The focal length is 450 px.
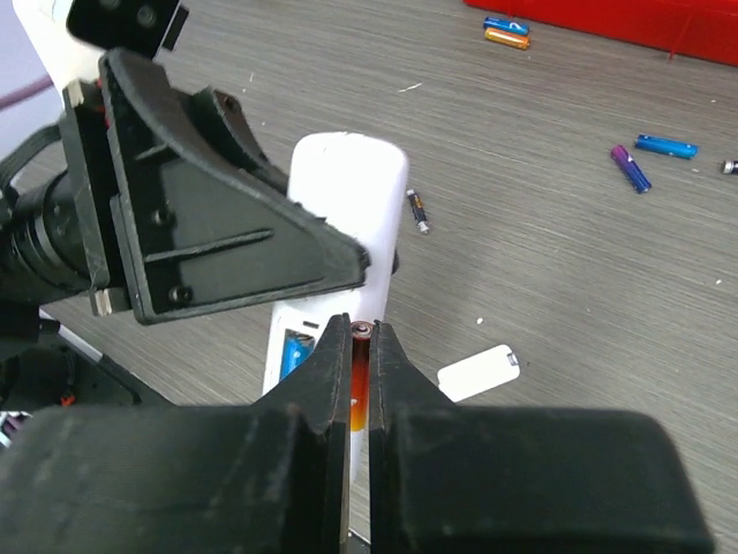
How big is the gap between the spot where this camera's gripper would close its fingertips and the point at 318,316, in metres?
0.02

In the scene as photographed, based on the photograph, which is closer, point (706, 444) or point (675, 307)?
point (706, 444)

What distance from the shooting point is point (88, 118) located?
0.553 ft

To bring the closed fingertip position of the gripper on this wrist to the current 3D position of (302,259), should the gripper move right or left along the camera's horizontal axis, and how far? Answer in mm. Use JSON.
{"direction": "left", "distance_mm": 20}

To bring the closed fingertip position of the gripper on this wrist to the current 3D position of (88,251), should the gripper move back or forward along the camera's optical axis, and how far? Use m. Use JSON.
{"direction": "forward", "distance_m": 0.019}

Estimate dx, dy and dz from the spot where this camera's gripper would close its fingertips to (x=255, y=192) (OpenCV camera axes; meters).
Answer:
(-0.037, -0.047, 0.008)

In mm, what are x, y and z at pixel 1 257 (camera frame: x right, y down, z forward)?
(-169, -9, 204)

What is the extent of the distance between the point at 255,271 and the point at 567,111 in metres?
0.34

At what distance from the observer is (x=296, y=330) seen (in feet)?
0.56

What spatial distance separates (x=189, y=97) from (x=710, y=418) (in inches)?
14.68

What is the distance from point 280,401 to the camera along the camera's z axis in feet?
0.27

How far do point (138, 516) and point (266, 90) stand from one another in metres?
0.52

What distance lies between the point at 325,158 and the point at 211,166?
0.04 m

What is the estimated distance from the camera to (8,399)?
382 mm

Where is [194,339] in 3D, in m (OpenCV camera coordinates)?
(-0.167, 0.060, 0.426)

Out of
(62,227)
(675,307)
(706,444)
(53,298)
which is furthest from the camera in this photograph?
(675,307)

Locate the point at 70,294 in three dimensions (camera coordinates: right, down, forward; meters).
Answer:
(-0.147, 0.009, 0.219)

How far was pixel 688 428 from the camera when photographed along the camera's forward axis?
304 millimetres

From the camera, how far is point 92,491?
0.101 ft

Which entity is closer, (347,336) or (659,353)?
(347,336)

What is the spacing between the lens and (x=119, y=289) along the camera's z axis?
164mm

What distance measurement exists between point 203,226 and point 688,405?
33.2 centimetres

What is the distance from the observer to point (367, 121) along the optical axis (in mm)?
441

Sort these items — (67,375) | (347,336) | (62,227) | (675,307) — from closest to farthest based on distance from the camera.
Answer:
1. (347,336)
2. (62,227)
3. (675,307)
4. (67,375)

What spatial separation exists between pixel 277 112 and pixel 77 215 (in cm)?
33.0

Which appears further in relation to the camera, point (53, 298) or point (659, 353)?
point (659, 353)

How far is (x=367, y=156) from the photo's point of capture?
0.16 meters
